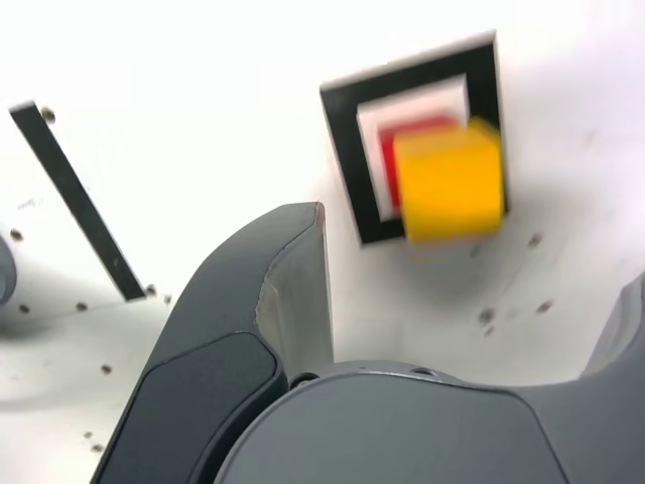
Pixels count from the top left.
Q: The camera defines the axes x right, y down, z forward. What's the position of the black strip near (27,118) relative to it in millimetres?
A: (-184, -78, 246)
